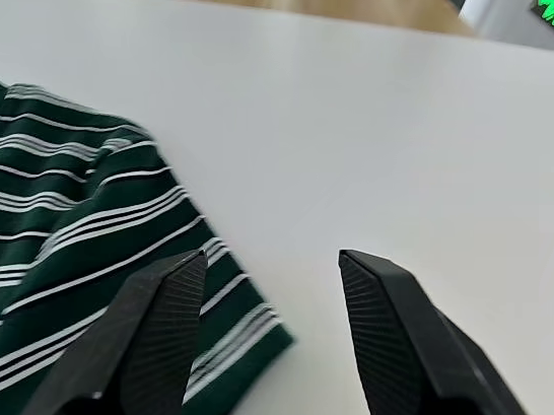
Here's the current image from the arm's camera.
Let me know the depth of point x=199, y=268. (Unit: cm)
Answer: ~9.5 centimetres.
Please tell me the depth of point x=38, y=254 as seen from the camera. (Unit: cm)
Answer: ~13.8 centimetres.
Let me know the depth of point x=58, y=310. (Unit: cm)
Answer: ~11.9 centimetres.
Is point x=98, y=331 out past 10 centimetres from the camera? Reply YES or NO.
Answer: NO.
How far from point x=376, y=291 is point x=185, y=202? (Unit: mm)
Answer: ~122 millimetres.
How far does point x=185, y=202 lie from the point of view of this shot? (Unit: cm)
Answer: ~16.6 centimetres.
